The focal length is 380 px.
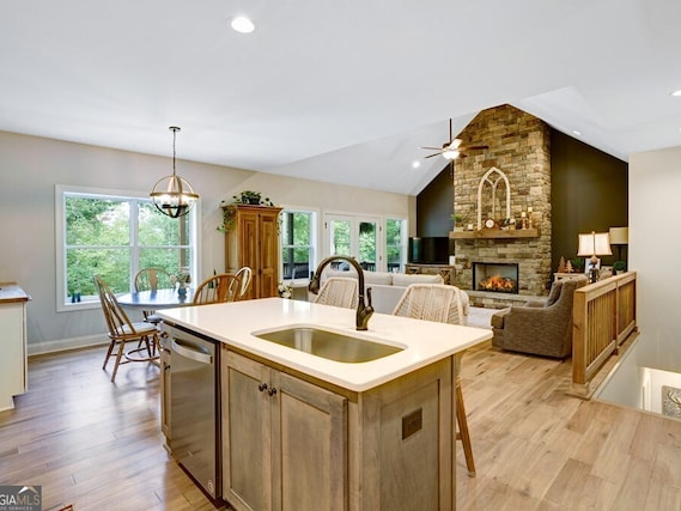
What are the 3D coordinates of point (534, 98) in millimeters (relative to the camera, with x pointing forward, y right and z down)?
(4557, 2352, -1900)

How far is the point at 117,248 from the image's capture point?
17.1ft

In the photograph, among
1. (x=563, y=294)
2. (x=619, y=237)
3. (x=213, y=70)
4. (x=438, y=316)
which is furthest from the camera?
(x=619, y=237)

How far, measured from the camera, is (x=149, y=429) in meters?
2.77

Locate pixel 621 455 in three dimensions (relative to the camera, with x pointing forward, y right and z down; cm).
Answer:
(237, 178, 127)

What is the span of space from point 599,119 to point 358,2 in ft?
10.0

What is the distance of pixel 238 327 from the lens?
1.97 meters

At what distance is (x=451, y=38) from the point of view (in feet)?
7.66

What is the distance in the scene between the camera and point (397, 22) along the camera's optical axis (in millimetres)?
2177

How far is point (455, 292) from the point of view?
235 cm

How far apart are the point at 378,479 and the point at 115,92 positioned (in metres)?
3.52

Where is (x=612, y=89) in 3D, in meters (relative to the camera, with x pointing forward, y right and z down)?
(2.93, 2.13, -1.30)

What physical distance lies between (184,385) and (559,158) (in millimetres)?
8096

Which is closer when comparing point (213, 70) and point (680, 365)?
point (213, 70)

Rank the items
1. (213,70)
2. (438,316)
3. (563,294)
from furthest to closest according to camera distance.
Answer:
(563,294)
(213,70)
(438,316)

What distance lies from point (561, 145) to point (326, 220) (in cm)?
500

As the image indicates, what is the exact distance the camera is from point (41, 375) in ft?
12.7

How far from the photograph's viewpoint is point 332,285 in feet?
10.0

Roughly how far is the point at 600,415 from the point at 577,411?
0.15 metres

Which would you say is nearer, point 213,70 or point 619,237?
point 213,70

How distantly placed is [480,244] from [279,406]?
747 cm

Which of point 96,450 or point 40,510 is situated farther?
point 96,450

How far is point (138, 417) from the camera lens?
116 inches
